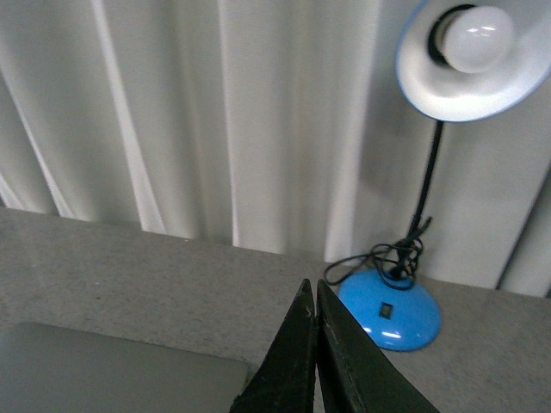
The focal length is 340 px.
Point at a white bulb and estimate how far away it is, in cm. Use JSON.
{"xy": [474, 39], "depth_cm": 26.0}
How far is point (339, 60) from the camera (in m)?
0.42
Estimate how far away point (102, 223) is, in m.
0.66
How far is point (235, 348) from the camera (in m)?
0.42
